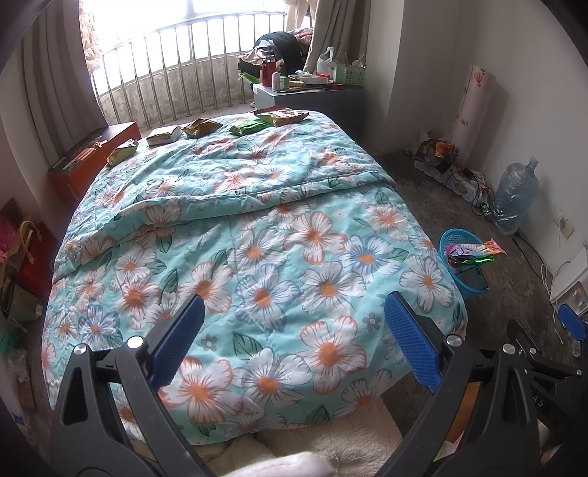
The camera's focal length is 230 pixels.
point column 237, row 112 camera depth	1.868m
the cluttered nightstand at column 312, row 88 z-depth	1.038m
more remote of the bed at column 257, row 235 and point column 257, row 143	point column 257, row 143
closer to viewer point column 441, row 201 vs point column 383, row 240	point column 383, row 240
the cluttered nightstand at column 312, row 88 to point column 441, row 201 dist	0.948m
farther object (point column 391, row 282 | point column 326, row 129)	point column 326, row 129
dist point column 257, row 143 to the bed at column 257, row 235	0.214m
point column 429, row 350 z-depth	0.063m
